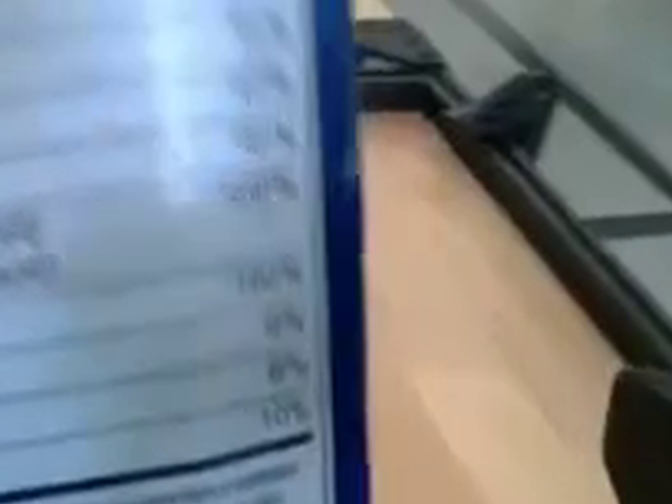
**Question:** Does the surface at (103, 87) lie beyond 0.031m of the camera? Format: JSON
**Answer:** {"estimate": true}

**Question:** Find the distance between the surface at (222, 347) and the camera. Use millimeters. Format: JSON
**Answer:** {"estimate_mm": 80}

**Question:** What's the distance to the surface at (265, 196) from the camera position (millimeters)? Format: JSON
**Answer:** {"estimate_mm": 79}

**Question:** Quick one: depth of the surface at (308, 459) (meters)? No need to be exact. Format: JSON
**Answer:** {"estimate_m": 0.09}

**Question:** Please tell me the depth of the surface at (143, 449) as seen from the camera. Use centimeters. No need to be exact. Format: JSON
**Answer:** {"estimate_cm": 8}

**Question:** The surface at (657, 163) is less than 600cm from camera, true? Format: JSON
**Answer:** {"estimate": true}

